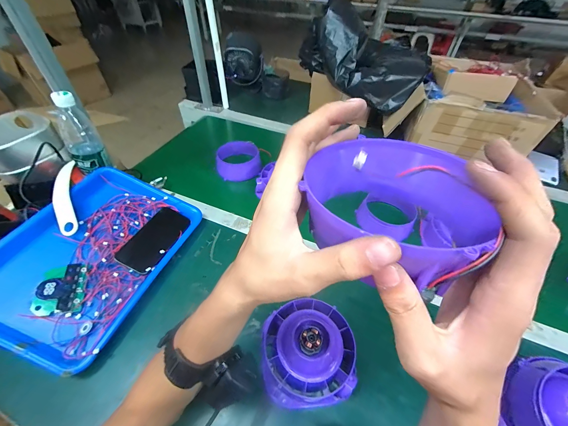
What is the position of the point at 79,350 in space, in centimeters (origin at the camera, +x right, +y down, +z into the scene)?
(-30.9, 20.8, 37.0)

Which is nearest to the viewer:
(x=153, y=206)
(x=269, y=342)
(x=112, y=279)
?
(x=269, y=342)

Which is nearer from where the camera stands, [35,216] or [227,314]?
[227,314]

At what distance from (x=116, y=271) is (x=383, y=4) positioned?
2335 millimetres

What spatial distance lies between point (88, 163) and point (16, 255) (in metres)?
0.22

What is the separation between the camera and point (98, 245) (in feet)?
1.52

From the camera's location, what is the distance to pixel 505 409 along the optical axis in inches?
13.02

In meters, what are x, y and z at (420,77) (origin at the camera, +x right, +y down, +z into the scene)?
(0.382, -0.378, 0.684)

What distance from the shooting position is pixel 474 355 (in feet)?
0.44

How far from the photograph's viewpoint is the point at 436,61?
856 mm

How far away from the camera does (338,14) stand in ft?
2.12

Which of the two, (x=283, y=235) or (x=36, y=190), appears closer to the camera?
(x=283, y=235)

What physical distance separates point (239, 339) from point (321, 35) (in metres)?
0.78

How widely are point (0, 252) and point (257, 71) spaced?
92.0 centimetres

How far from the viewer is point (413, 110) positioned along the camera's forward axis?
66.2cm

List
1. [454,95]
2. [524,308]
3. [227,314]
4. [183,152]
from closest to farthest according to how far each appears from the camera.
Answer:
[524,308], [227,314], [454,95], [183,152]

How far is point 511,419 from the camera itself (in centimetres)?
32.1

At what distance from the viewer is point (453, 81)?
701 millimetres

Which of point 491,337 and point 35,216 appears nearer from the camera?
point 491,337

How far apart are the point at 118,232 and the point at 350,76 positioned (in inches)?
27.08

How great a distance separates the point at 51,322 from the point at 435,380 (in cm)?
51.9

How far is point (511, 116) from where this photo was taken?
586 millimetres

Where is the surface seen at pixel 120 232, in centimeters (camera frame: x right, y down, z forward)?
(-32.4, 3.8, 48.4)
